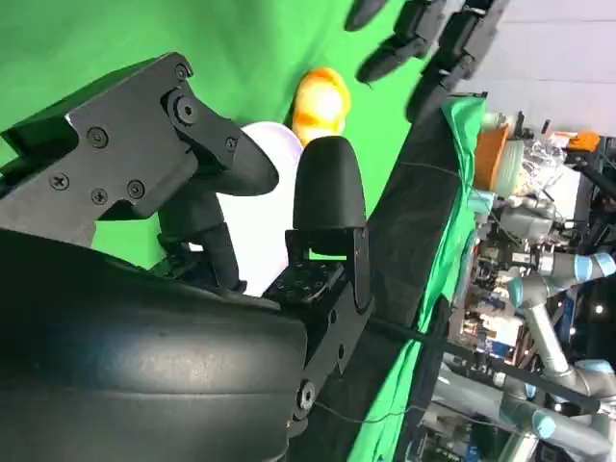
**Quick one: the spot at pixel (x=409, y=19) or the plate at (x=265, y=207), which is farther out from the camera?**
plate at (x=265, y=207)

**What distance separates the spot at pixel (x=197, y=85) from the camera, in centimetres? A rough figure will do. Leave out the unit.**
29

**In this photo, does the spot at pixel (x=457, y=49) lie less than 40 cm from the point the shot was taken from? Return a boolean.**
True

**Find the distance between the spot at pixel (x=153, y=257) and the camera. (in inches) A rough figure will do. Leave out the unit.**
12

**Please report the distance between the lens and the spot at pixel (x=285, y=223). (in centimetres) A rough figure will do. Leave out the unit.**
44

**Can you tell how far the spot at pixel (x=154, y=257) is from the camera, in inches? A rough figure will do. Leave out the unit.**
12

